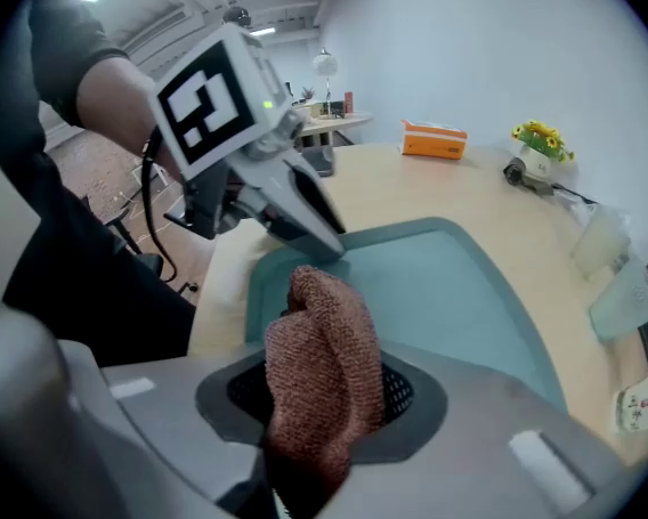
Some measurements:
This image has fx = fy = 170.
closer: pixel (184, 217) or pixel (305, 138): pixel (184, 217)
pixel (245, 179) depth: 8.8 centimetres
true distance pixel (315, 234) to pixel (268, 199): 4.7 centimetres
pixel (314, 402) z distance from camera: 6.5 centimetres
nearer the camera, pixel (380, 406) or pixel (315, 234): pixel (380, 406)
